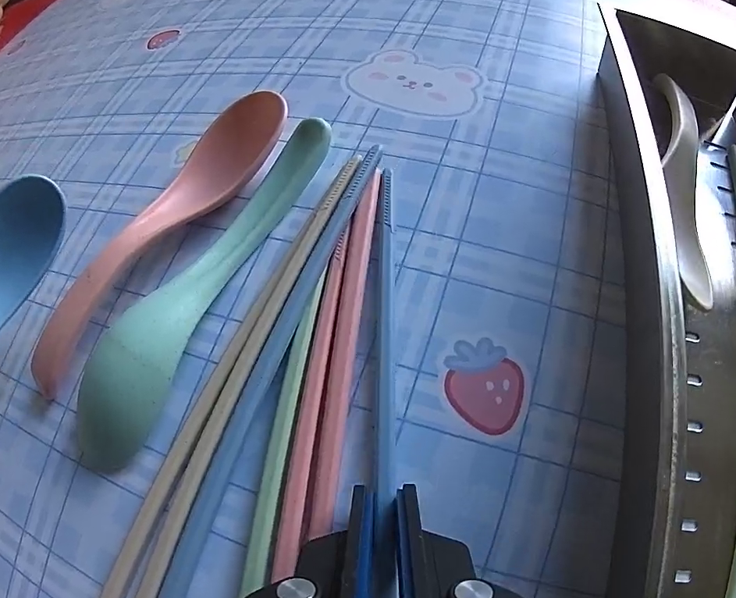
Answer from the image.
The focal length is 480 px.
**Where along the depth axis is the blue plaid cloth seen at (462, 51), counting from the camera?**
Around 22.7 centimetres.

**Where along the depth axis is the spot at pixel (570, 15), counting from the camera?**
Around 24.8 centimetres.

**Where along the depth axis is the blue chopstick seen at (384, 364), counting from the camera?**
Around 14.6 centimetres.

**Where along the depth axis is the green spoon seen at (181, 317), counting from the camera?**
Around 14.8 centimetres.

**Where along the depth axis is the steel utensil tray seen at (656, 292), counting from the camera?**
Around 10.9 centimetres.

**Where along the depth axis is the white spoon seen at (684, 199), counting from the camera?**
Around 15.3 centimetres.

